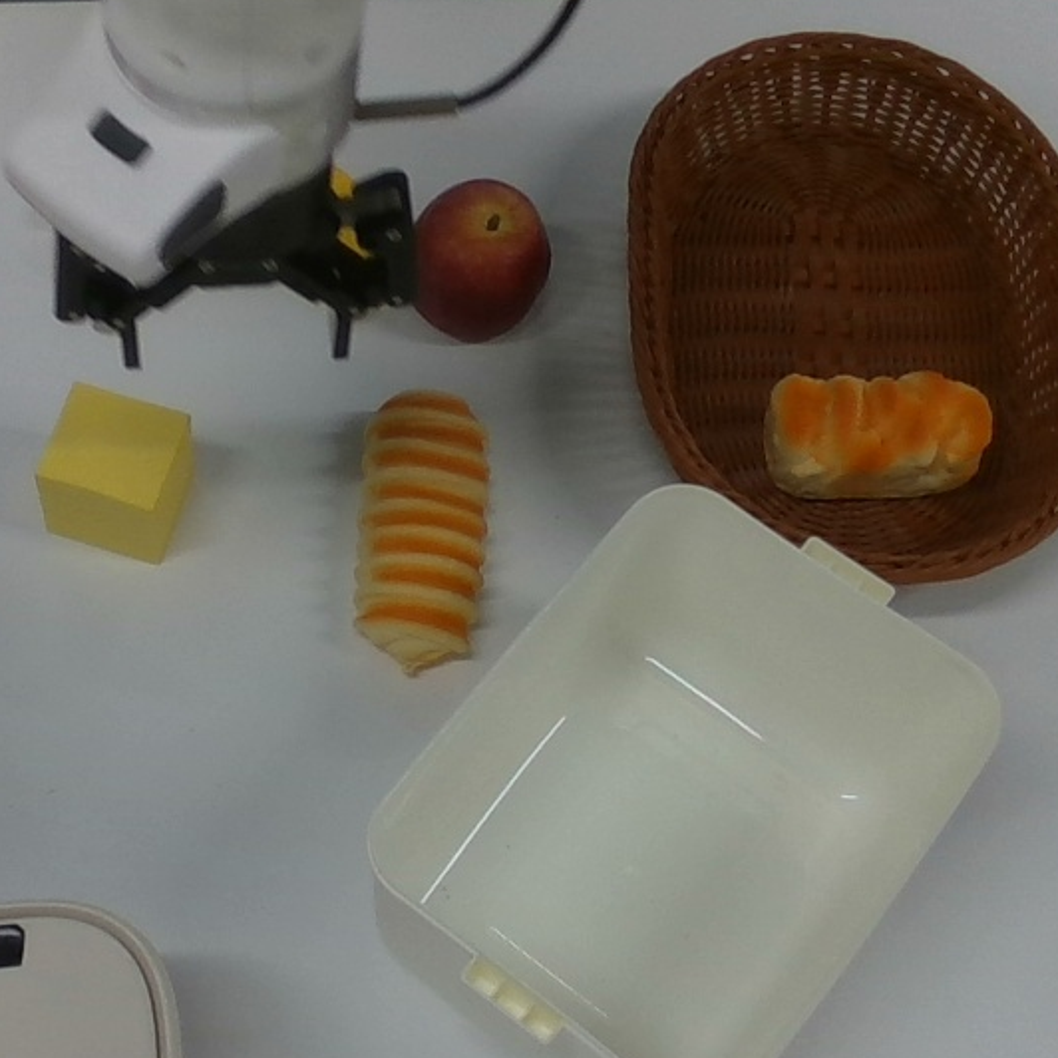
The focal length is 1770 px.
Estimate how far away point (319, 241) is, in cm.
70.4
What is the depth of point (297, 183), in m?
0.638
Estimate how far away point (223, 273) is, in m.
0.719
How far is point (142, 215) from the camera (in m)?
0.579
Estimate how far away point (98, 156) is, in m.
0.583
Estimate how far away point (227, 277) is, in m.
0.722
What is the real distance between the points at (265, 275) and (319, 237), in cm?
3.3
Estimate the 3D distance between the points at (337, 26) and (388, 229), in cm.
13.6
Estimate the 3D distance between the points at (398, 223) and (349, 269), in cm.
5.7
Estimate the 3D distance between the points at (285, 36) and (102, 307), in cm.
20.8
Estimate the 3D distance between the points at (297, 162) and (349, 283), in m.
0.127
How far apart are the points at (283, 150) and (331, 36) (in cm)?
4.6
